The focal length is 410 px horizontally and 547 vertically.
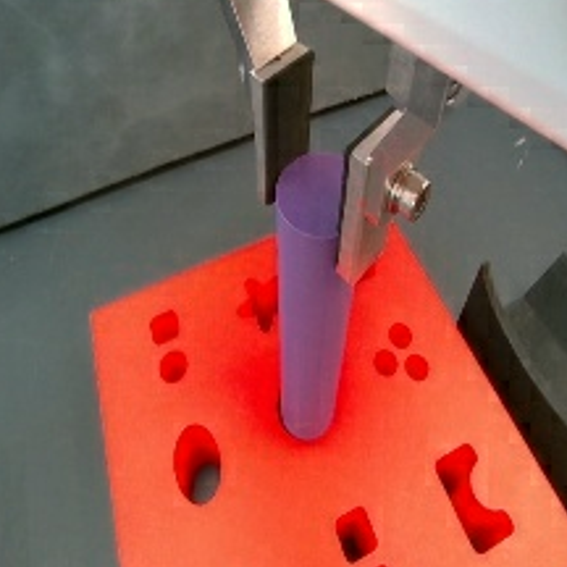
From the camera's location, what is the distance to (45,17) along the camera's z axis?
1.259ft

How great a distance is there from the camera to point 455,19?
66 millimetres

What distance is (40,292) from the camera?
0.361 m

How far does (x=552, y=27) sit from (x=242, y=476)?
216 mm

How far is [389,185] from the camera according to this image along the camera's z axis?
0.385 feet

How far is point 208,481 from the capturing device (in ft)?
0.905

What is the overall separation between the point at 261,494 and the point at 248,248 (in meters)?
0.140

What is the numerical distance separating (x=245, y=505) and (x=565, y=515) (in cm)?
17.7

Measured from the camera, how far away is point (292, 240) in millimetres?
145

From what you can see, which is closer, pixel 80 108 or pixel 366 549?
pixel 366 549

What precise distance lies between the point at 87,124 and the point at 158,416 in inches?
10.14

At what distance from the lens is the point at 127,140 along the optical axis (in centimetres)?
41.3

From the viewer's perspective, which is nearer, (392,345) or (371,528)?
(371,528)

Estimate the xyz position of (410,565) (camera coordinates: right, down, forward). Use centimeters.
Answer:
(6.7, 11.1, 20.9)

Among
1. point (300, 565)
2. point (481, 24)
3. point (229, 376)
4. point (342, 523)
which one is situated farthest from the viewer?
point (229, 376)

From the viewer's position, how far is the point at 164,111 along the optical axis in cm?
42.0

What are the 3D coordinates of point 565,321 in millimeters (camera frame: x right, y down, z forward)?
(222, 22, 316)

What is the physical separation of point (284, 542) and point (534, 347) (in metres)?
0.231

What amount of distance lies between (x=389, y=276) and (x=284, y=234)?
16.9 centimetres

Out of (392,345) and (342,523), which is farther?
(392,345)

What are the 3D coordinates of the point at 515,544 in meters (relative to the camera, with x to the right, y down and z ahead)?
(0.124, 0.105, 0.212)

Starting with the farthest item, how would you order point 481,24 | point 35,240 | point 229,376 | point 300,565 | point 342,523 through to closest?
1. point 35,240
2. point 229,376
3. point 342,523
4. point 300,565
5. point 481,24

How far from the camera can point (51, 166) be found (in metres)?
0.397
